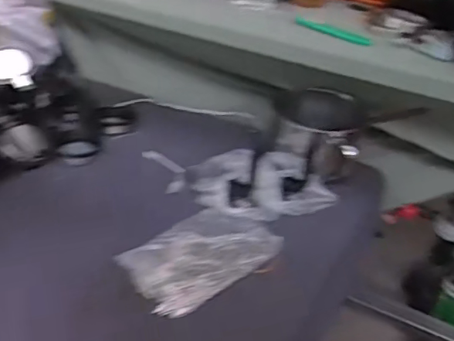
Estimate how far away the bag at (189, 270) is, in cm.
62.3
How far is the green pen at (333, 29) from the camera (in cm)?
73.1
